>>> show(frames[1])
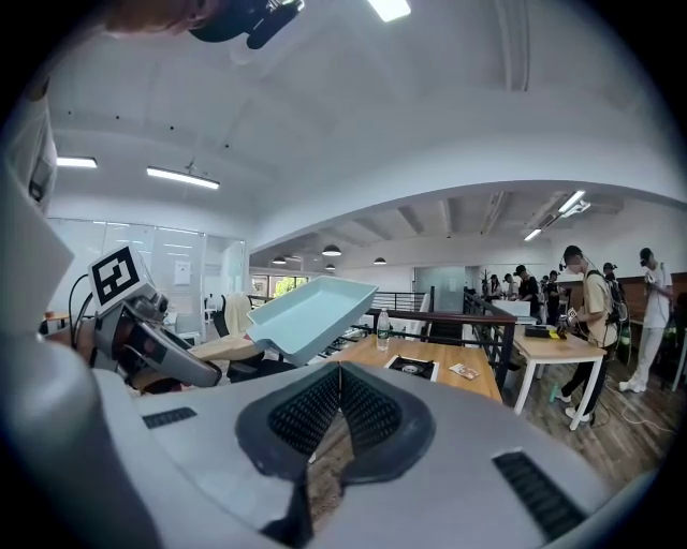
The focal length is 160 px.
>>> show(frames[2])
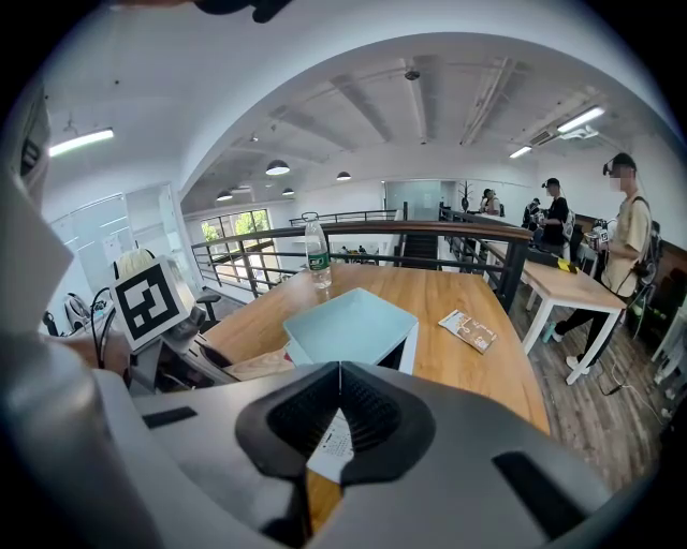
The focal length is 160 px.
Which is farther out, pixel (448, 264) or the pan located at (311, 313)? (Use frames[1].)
pixel (448, 264)
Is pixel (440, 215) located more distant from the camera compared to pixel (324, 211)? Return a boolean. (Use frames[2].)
false
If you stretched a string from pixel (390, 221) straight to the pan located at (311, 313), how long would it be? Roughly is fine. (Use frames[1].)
5.5 m
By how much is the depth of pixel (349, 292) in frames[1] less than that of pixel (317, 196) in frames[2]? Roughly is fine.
5.8 m
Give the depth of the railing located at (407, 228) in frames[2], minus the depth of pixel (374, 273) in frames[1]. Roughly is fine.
-6.1 m
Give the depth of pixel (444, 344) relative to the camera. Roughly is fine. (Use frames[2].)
0.4 m
